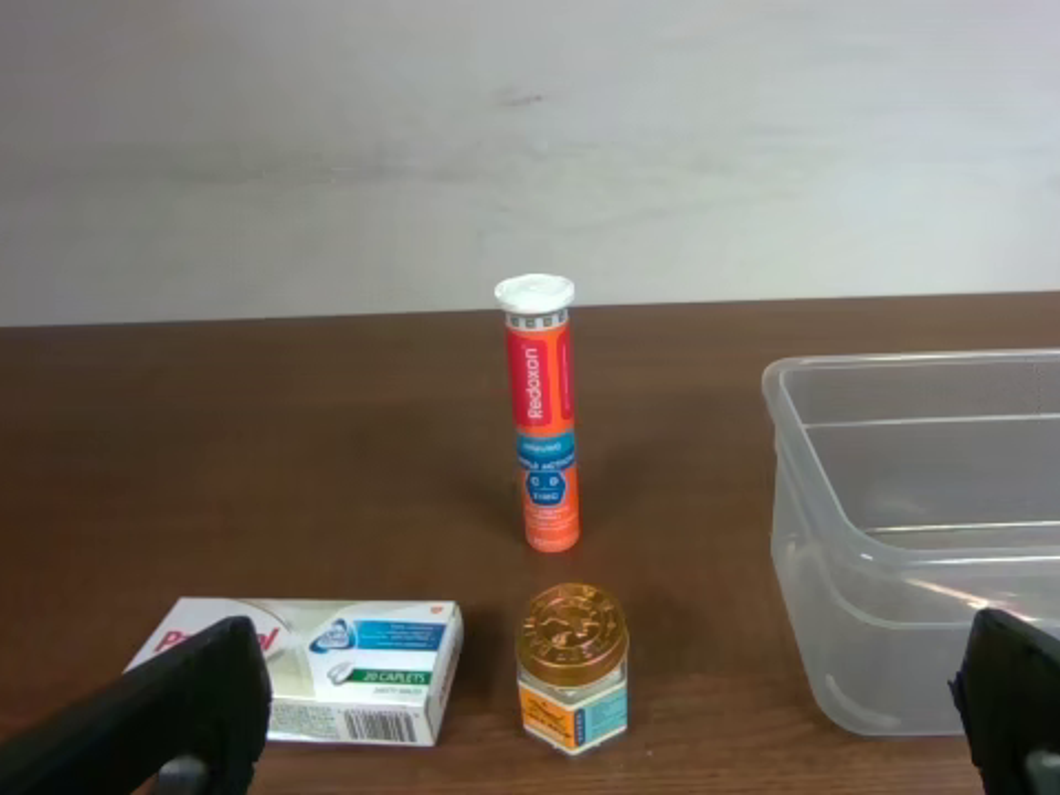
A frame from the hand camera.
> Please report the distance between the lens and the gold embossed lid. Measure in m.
0.245 m
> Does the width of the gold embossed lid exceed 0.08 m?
no
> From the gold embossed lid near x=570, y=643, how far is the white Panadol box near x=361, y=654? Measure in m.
0.084 m
